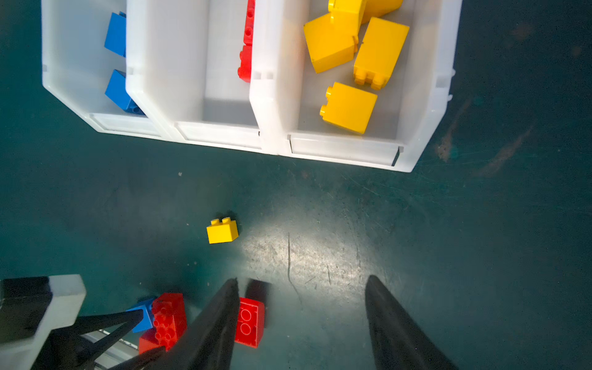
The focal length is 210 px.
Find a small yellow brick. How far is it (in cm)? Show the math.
Location: (223, 232)
Opposite edges: (207, 233), (236, 228)
Size in pixels = sqrt((236 - 207)^2 + (233 - 228)^2) = 29 px
Actual size: about 3.6 cm
Depth = focal length * actual size / size in pixels = 210 * 3.6 / 29 = 26.1 cm
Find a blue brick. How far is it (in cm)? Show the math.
Location: (145, 305)
Opposite edges: (139, 302), (147, 329)
Size in pixels = sqrt((147 - 139)^2 + (329 - 302)^2) = 28 px
Actual size: about 3.7 cm
Depth = focal length * actual size / size in pixels = 210 * 3.7 / 28 = 27.8 cm
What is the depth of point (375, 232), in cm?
21.5
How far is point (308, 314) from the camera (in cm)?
24.1
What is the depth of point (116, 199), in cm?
30.1
